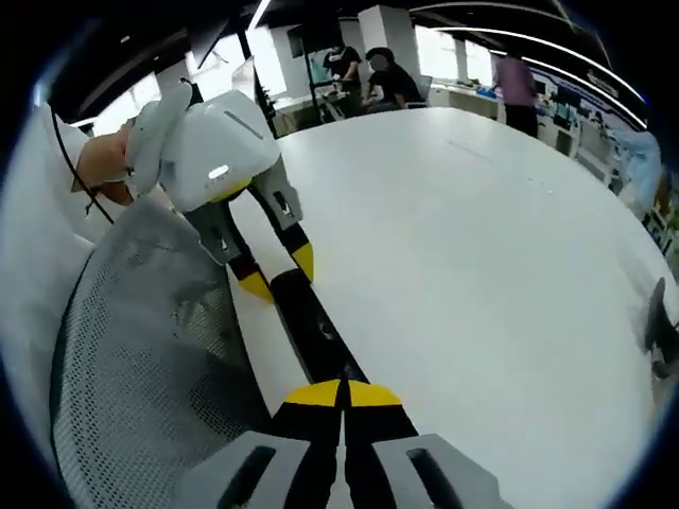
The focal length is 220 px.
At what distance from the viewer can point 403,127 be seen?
57.0 centimetres

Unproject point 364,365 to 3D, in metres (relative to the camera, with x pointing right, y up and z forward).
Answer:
(0.020, -0.081, 0.179)

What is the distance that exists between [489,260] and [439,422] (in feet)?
0.616

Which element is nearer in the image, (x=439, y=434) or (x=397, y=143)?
(x=439, y=434)

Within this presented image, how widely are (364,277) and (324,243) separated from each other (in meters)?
0.075

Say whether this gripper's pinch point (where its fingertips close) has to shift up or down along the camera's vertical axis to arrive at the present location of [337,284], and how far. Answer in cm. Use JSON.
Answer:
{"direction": "up", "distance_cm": 4.0}

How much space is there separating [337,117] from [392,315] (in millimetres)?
2186

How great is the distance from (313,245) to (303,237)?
7.2 cm

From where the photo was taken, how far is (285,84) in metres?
2.346

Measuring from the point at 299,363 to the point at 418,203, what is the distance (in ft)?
0.876

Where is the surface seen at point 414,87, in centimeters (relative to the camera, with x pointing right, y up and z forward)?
(66.5, 167.1, 144.3)

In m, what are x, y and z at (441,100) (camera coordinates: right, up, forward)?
(1.245, 2.113, 1.955)

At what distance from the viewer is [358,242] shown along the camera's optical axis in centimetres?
27.3

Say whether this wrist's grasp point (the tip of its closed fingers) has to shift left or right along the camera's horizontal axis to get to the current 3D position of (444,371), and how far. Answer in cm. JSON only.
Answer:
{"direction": "right", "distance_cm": 7.6}

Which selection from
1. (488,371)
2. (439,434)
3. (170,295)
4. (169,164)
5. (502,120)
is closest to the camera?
(169,164)

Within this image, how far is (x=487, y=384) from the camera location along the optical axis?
0.473 ft

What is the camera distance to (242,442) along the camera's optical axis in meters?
0.046

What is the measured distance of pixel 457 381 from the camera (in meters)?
0.153

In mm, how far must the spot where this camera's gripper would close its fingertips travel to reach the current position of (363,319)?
80

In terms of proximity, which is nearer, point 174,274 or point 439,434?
point 439,434

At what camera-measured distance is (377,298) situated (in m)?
0.219

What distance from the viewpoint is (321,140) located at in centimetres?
56.6

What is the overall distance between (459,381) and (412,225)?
19.8 cm

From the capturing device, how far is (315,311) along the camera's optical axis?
8.32 inches

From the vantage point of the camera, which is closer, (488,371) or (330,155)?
(488,371)

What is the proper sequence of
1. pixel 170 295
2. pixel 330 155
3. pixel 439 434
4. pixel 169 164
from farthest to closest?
1. pixel 330 155
2. pixel 170 295
3. pixel 439 434
4. pixel 169 164

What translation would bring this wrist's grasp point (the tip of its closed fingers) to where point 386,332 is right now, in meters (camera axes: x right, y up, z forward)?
(0.030, -0.001, 0.067)
